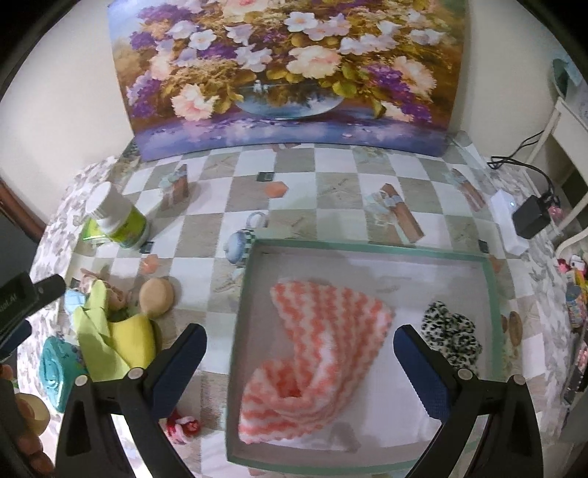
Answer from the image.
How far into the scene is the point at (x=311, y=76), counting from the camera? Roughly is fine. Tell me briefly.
The scene depth at the point at (x=311, y=76) is 249 mm.
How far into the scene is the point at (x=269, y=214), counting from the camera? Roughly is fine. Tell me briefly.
The scene depth at the point at (x=269, y=214) is 278 mm.
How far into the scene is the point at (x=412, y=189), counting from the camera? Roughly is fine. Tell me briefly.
The scene depth at the point at (x=412, y=189) is 287 mm.
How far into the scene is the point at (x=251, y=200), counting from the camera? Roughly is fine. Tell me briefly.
The scene depth at the point at (x=251, y=200) is 289 mm.
